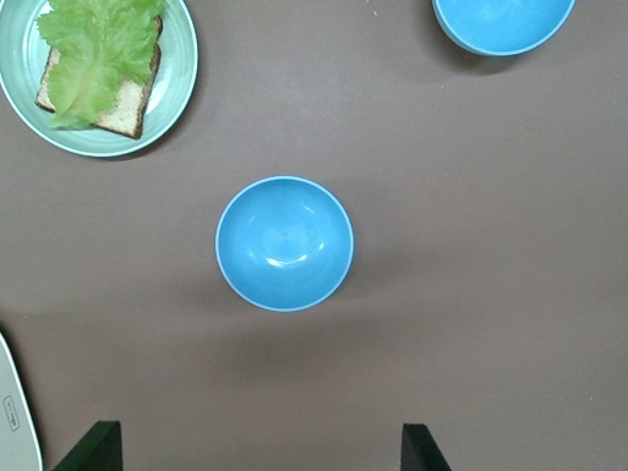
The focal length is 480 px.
Estimate the true distance between point column 552, row 111 and point column 249, row 256. Tell me briefly.
=> About 35.4 centimeters, straight-line.
What is the distance between the camera and point column 165, row 366? Tell me briefly.
=> Point column 165, row 366 sits about 52.6 centimeters away.
I'd like the distance from the camera to point column 360, row 338. Tell me briefly.
=> Depth: 53.3 centimeters.
